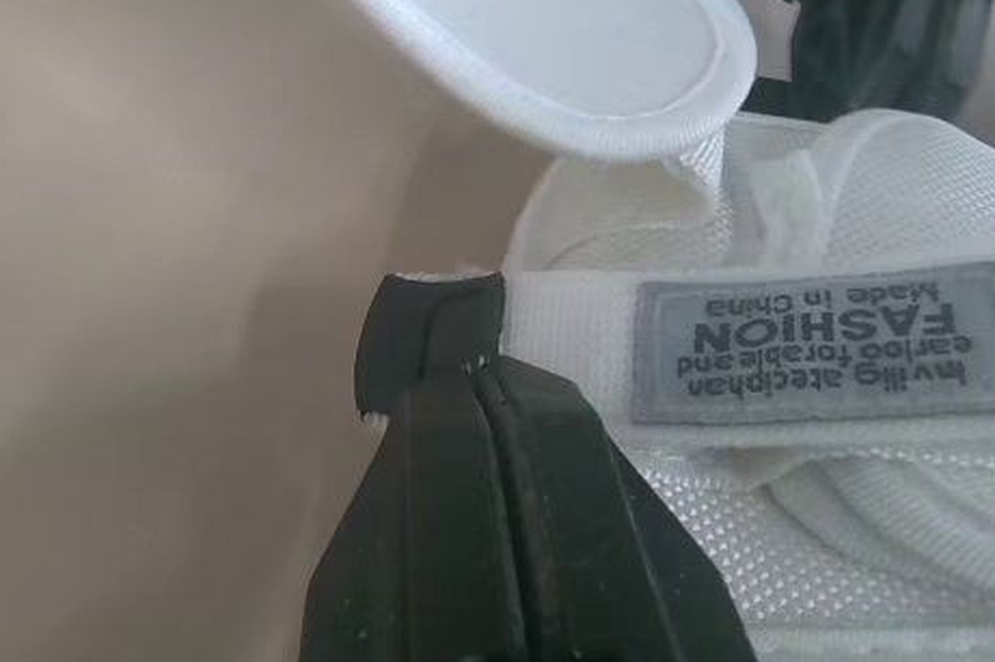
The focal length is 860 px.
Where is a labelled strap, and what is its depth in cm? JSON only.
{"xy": [836, 348], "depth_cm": 8.6}
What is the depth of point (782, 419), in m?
0.087
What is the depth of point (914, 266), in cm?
8.9
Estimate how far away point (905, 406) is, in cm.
8.4
